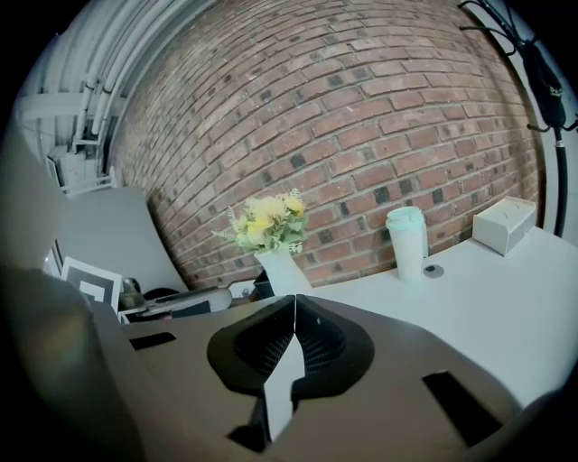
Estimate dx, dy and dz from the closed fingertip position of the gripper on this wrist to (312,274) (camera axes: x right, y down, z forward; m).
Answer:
(0.077, 0.101, 0.350)

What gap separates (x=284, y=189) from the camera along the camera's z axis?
388mm

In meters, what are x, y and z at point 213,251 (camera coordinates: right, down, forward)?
(-0.345, 0.092, 0.544)

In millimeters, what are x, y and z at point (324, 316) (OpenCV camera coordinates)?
(19, 51, 72)

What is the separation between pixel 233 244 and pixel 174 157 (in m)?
0.479

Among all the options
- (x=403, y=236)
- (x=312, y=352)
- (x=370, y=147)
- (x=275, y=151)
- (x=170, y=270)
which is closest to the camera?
(x=312, y=352)

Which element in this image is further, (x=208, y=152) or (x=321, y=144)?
(x=208, y=152)

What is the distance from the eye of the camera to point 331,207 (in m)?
0.373

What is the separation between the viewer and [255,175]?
1.298 feet

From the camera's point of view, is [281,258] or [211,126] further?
[211,126]

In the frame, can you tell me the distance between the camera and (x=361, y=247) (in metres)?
0.386

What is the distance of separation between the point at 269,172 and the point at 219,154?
7.94 inches

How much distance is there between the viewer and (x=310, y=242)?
0.422m

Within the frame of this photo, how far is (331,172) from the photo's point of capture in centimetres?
34.3

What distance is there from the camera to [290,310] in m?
0.096

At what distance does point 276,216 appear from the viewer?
25.4 cm

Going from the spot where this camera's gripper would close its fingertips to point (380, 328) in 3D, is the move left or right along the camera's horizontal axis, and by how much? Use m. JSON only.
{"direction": "right", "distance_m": 0.054}

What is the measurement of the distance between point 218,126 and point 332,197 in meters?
0.453

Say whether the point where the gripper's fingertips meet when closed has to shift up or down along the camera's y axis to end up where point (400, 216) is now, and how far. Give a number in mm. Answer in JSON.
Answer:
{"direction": "up", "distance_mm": 84}

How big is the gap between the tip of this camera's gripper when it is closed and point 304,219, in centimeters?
20.1

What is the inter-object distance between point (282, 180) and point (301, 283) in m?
0.283

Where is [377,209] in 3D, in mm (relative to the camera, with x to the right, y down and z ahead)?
(237, -57, 342)

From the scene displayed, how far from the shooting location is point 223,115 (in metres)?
0.351

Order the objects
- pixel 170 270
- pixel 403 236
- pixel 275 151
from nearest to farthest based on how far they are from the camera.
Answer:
pixel 403 236, pixel 275 151, pixel 170 270

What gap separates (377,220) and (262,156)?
0.382 metres

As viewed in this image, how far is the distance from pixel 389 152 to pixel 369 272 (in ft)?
1.185

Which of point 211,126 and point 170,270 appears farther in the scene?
point 170,270
